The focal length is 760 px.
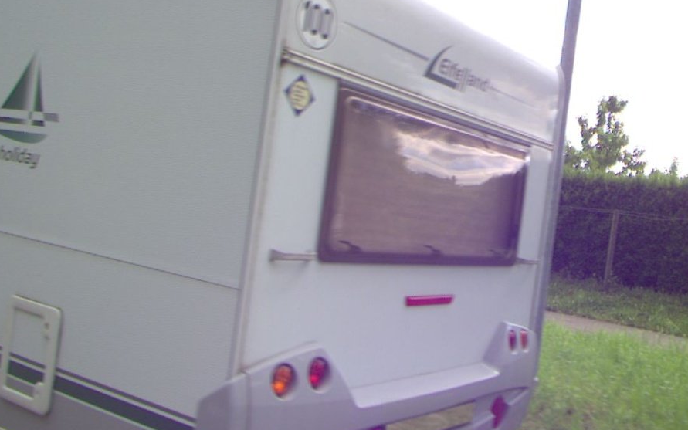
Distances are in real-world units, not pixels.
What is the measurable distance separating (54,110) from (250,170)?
109 cm

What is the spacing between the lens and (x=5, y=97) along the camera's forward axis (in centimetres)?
343

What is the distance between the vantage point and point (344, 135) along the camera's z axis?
268 cm

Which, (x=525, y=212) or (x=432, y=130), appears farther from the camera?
(x=525, y=212)

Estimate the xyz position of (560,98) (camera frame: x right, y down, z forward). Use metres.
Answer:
(1.17, -0.61, 3.99)

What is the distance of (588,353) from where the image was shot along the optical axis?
21.0 feet

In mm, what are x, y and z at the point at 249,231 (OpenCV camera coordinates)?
(-285, 49, 2514)

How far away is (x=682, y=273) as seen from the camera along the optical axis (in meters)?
13.2

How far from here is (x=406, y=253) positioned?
308cm

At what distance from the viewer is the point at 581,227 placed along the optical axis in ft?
48.0

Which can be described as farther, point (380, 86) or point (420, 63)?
point (420, 63)

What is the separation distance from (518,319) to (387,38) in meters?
1.70

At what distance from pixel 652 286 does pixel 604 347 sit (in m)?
7.90

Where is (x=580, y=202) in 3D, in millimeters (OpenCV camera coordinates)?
(4692, -239, 14638)

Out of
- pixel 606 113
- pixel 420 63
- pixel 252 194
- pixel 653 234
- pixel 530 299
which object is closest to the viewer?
pixel 252 194

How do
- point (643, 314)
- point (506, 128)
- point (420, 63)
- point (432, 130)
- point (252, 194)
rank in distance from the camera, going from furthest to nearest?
point (643, 314)
point (506, 128)
point (432, 130)
point (420, 63)
point (252, 194)

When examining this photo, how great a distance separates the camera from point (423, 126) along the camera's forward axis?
10.5 ft

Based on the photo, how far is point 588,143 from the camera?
1944 cm

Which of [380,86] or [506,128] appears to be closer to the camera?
[380,86]

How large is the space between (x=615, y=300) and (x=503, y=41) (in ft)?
35.5

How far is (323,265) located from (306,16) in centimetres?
81

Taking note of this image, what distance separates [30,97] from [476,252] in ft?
6.28

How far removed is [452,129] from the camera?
131 inches
